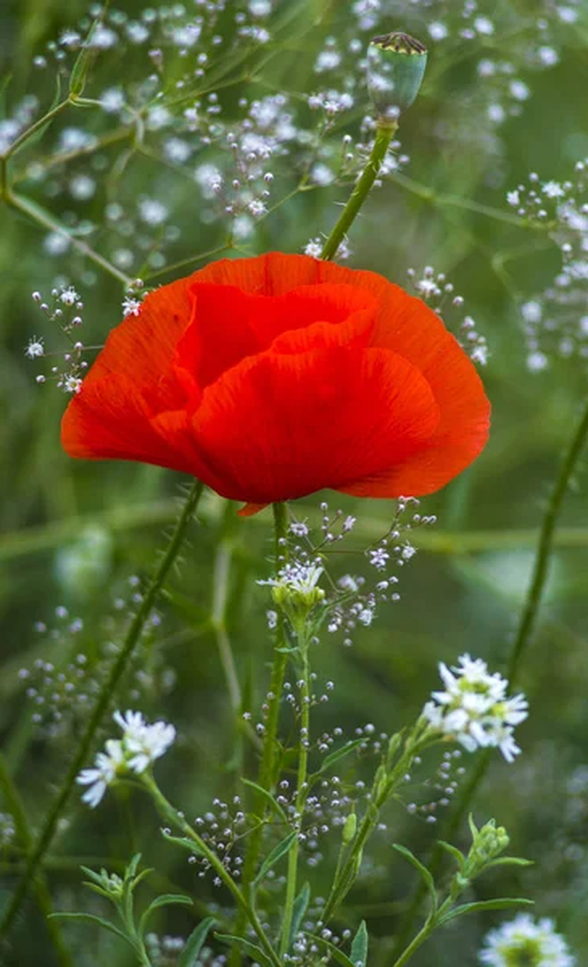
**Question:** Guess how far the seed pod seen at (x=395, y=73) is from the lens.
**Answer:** 12.9 in

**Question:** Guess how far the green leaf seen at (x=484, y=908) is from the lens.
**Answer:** 12.1 in

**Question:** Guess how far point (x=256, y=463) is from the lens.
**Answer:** 12.8 in

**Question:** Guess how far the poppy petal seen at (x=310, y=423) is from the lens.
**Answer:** 12.8 in

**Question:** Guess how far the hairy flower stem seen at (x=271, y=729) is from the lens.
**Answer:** 13.1 in

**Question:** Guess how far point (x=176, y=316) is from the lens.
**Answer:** 13.5 in

